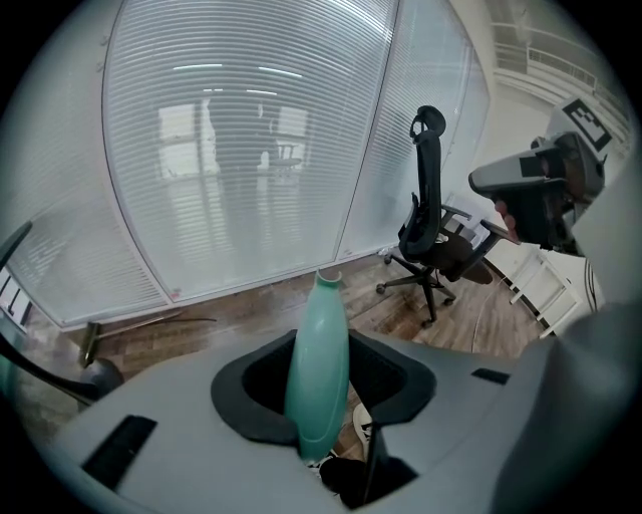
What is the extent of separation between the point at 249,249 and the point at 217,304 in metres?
0.37

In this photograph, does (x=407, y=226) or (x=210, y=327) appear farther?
(x=407, y=226)

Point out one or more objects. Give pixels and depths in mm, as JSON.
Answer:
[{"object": "blinds", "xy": [251, 151], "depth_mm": 461}]

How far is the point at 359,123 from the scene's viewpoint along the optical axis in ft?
1.89

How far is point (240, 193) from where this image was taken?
0.54m

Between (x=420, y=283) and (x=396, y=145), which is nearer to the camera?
(x=396, y=145)

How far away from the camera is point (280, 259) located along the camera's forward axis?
87.5cm

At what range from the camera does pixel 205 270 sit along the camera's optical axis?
649 millimetres

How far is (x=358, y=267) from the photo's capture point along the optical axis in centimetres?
117.7

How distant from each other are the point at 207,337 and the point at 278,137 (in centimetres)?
94.8

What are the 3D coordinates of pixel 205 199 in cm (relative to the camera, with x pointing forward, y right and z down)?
(47.3, -44.6, -21.9)

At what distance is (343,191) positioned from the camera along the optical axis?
793 mm

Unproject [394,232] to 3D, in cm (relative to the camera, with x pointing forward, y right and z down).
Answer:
(139.6, 71.2, -24.0)

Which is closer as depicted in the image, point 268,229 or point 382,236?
point 268,229

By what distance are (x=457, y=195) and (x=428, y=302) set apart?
6.023 feet

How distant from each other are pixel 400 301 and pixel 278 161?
1107 mm

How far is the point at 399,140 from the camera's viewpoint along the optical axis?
0.73 metres

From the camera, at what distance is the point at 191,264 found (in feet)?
1.92
